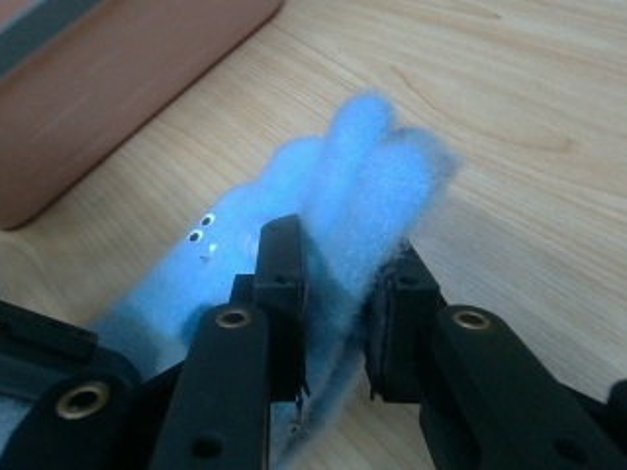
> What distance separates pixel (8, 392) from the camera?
8.4 cm.
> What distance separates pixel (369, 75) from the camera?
23.5 cm.
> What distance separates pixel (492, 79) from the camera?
21.3 cm.
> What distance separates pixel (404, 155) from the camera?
8.8 cm.
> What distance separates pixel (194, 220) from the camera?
21.3 cm.
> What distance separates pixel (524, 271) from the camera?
16.3 cm.
